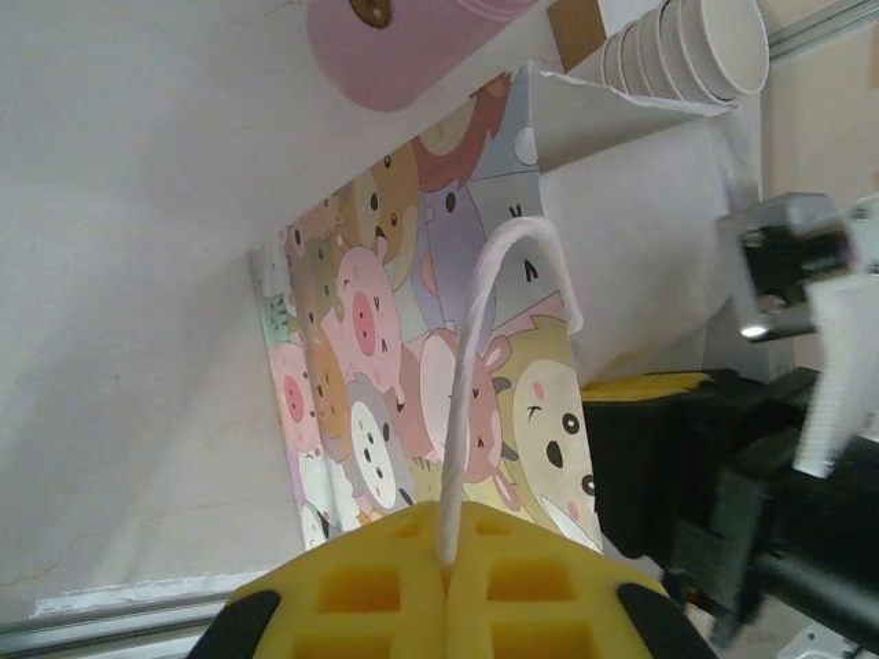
Moving straight along its axis, the tool tip reaches the level of the pink cup @ (382,51) after 33.1 centimetres.
You point straight at the pink cup @ (382,51) after moving 4.2 centimetres left and 8.4 centimetres up.
